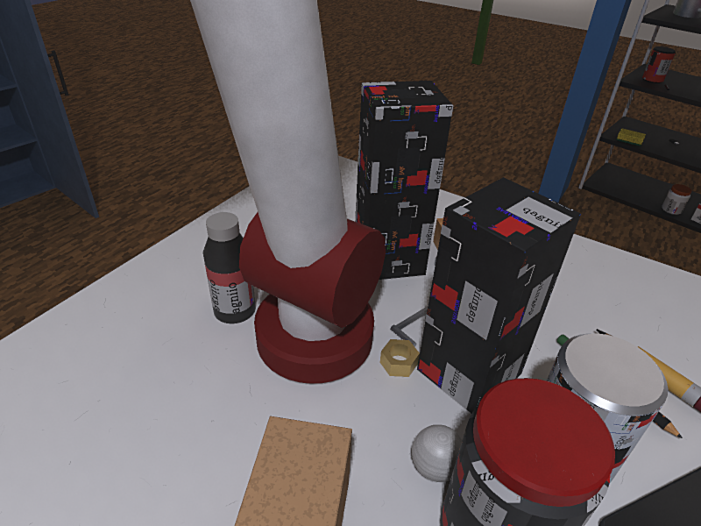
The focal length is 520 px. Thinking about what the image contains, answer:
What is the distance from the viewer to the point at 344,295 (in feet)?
1.407

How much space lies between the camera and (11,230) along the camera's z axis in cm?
182.4

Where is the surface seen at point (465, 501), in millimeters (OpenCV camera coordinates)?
(71, 147, 322)

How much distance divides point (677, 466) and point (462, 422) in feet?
0.584

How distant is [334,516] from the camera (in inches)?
12.45

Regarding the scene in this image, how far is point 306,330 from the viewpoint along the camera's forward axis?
473 millimetres

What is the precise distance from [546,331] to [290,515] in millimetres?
348

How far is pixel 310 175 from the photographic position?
350 mm

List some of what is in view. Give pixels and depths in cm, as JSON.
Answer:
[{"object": "ball", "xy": [436, 451], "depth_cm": 39.2}, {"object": "jar", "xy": [529, 459], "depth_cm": 28.5}, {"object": "hex key", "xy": [406, 323], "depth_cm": 54.5}, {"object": "nut", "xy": [397, 365], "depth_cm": 48.6}]

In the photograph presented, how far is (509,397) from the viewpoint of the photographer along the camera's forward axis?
1.041ft

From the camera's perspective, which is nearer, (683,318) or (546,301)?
(546,301)

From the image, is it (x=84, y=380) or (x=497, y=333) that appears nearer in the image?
(x=497, y=333)

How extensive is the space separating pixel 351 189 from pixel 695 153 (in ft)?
5.849

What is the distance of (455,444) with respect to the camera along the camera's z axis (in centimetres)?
39.7

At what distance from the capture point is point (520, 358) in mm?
474

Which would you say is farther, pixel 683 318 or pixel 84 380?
pixel 683 318

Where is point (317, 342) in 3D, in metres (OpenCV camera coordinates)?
(-0.030, 0.073, 0.480)

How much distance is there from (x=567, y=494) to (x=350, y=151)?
220.9 centimetres
